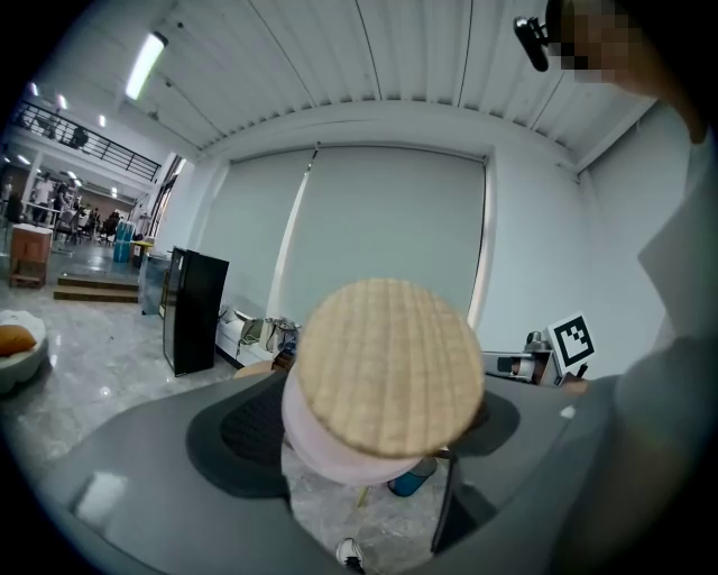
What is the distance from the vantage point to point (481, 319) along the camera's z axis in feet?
3.109

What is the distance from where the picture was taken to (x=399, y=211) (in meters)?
1.322

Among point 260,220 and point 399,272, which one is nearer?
point 399,272

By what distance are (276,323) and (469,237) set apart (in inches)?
68.00

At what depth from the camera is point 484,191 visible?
1146 mm

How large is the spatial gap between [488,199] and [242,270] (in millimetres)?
2546

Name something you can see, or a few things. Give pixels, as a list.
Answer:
- woven tan lid [387,370]

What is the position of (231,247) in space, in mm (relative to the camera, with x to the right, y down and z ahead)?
(-1608, -480, 1817)

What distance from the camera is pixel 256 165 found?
1850 millimetres

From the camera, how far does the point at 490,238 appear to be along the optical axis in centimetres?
102.0

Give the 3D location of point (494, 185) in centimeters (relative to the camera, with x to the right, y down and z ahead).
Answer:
(105.6, -78.3, 100.4)

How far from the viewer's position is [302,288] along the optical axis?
1.510m

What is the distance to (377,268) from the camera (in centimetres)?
134.1

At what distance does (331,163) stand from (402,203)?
0.900m

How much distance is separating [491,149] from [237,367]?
3.167 metres

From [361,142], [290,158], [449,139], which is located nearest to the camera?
[449,139]

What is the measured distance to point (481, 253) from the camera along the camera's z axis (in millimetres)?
1120

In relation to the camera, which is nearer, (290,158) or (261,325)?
(261,325)
